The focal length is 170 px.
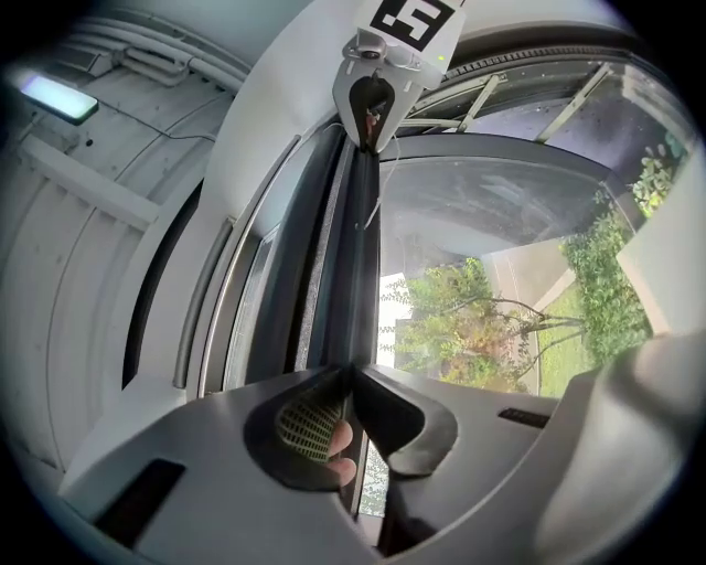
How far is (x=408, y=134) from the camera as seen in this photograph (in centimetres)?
27.8

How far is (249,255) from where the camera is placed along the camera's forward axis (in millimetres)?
743

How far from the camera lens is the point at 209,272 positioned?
0.54 m

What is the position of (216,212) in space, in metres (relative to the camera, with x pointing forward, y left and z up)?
(0.606, 0.613, 0.326)

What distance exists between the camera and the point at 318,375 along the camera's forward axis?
86mm

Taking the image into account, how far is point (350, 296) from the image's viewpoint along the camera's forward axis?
122 mm

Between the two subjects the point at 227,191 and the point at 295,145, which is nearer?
the point at 295,145

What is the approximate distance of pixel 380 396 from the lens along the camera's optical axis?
7.7 centimetres

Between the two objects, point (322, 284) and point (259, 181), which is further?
point (259, 181)

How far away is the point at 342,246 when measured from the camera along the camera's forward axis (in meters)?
0.13

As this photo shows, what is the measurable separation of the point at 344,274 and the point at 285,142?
477mm

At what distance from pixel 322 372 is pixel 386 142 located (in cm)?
24.2

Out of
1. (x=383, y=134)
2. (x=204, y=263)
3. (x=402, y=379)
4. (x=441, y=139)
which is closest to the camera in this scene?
(x=402, y=379)

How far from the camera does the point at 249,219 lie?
0.22m

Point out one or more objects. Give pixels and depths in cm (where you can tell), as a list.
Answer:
- ceiling light [55,96]
- bar [351,254]: 13.1 cm

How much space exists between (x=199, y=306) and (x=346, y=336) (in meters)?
0.68

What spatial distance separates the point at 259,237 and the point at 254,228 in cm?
6.8

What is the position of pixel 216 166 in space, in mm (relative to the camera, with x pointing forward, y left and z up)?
(403, 456, 400)
